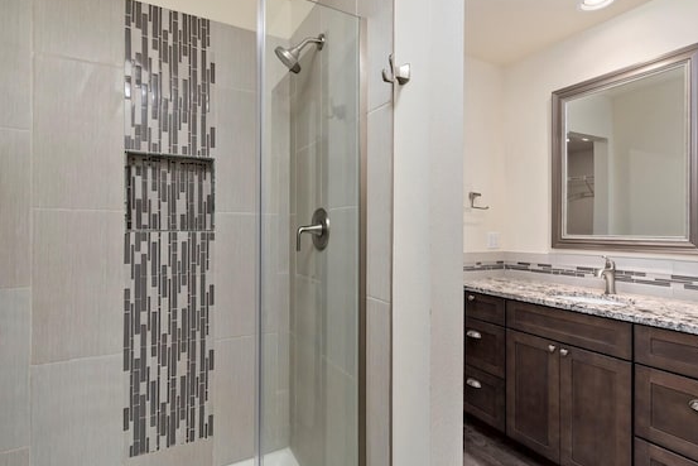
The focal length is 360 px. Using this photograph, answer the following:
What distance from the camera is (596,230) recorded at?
7.19 ft

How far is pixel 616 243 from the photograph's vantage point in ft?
6.84

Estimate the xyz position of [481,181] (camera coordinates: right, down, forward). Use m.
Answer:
(0.98, -0.38, 2.69)

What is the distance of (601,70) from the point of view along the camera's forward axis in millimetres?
2163

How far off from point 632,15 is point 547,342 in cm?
186

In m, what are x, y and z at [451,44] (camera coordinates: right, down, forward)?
(0.26, -0.48, 0.92)

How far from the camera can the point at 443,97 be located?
92 centimetres

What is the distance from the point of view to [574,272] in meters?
2.27

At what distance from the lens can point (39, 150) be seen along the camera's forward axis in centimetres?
132

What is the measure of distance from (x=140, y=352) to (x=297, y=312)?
827mm

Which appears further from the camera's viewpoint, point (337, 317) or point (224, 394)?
point (224, 394)

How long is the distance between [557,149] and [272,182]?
2.09 meters

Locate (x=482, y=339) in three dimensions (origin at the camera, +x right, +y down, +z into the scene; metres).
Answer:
(0.79, 0.63, 2.17)

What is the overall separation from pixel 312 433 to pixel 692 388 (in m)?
1.36

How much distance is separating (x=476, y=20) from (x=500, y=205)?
4.16 feet

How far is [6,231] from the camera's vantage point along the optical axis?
50.0 inches

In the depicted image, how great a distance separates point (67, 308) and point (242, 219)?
0.75m

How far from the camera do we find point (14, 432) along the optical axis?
1.28m

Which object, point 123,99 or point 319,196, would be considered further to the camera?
point 123,99

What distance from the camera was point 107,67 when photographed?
142 cm

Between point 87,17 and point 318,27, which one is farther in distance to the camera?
point 87,17
